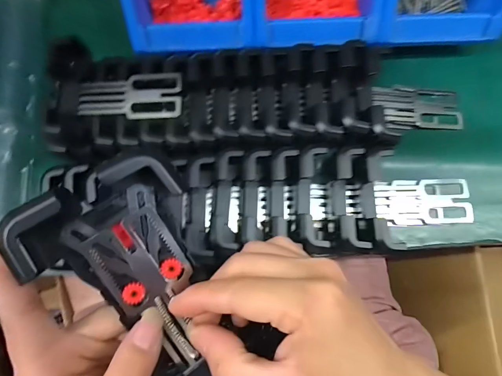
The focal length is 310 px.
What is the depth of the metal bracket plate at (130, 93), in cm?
29.0
